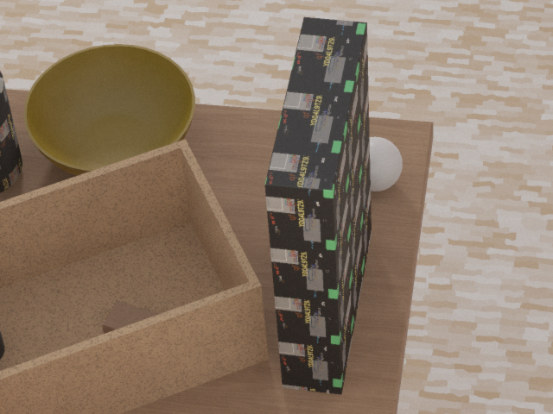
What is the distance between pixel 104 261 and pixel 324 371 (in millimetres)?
280

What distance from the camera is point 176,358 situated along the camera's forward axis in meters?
1.831

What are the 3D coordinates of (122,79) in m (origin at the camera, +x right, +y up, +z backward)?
(-0.168, 0.139, -2.109)

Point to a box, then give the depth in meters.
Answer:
[320, 203], 1.640 meters

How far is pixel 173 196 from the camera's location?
1.962 metres

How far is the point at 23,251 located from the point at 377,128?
0.408 meters

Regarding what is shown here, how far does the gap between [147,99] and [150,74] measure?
0.027m

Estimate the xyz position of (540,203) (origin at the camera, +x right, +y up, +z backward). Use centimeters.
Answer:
(42.5, 0.5, -312.0)

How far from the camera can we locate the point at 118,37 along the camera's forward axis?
340.7cm

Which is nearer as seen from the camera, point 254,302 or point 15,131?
point 254,302

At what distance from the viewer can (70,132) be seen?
6.844ft

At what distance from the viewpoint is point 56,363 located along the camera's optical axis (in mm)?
1763

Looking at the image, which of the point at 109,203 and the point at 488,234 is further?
the point at 488,234

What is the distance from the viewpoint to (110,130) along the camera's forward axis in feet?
6.851

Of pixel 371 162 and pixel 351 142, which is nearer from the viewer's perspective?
pixel 351 142

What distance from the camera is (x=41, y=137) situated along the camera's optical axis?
2.051 meters

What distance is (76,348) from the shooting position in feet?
5.791

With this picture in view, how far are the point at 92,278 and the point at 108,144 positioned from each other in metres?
0.179
